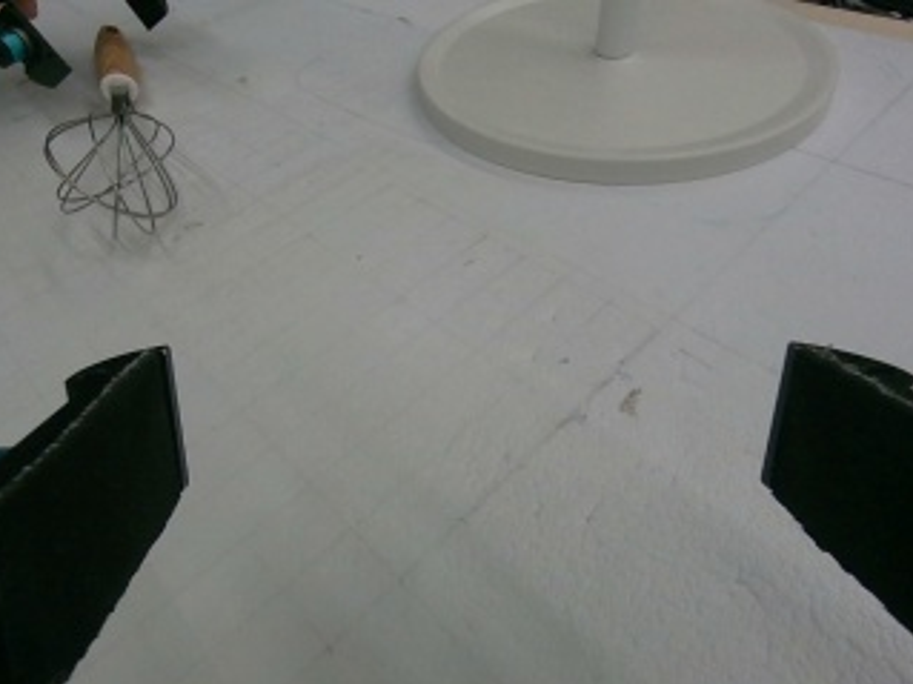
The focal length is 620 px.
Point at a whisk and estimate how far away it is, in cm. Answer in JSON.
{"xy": [118, 178], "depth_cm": 31.2}
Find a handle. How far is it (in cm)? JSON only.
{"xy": [118, 70], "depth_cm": 36.1}
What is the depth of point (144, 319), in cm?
24.0
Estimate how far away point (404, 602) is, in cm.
15.7
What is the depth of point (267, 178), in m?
0.298
